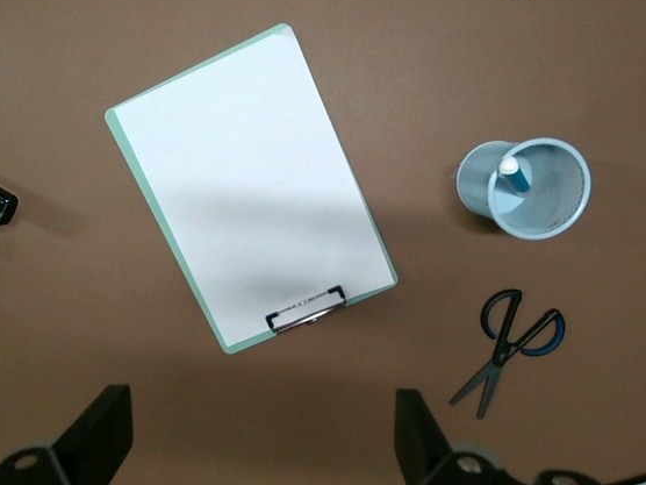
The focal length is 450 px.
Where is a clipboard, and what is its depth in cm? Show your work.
Position in the image: (230, 145)
Opposite edges: (194, 66), (318, 316)
Span in pixels = √((318 - 194)² + (316 - 66)²) = 279 px
Physical span ≈ 30.6 cm
Depth = focal length · physical span / span in pixels = 450 · 30.6 / 279 = 49.4 cm
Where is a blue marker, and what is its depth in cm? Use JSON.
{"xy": [509, 169], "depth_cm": 37.2}
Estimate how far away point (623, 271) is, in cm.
50.2
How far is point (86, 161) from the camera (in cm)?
50.0
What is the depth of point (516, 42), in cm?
46.1
